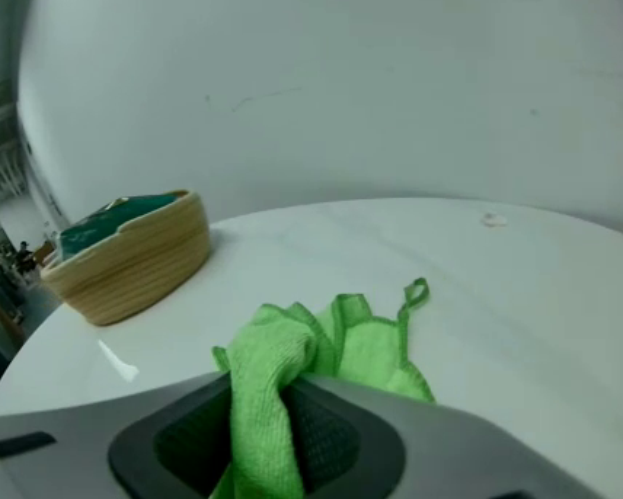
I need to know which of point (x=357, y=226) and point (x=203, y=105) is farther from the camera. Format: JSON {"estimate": "point (x=203, y=105)"}
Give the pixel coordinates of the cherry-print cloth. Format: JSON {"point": null}
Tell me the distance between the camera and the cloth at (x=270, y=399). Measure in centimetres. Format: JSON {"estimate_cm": 8.0}
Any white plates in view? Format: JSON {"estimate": false}
